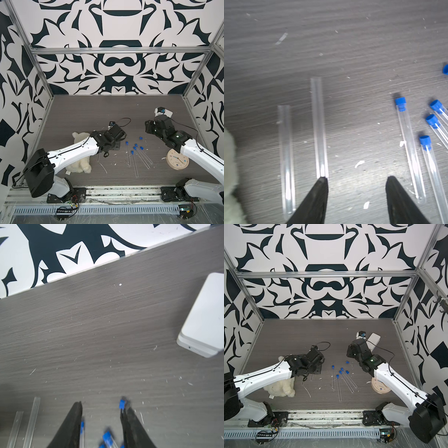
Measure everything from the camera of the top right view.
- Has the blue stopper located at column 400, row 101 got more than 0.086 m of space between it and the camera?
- Yes
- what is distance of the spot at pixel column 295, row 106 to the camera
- 0.205 m
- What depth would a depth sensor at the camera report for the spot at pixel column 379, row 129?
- 0.201 m
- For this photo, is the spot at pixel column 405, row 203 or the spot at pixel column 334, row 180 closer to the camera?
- The spot at pixel column 405, row 203
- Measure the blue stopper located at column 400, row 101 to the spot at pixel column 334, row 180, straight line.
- 0.150 m
